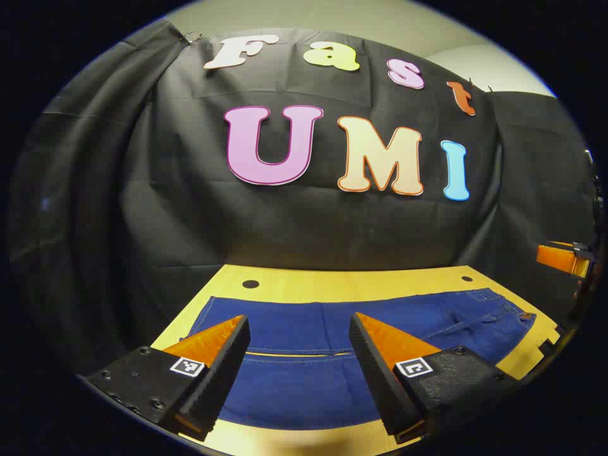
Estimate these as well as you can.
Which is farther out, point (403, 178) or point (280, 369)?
Point (403, 178)

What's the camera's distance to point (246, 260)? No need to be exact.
656 mm

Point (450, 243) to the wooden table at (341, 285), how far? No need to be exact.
482 mm

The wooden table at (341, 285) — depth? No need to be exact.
618 mm

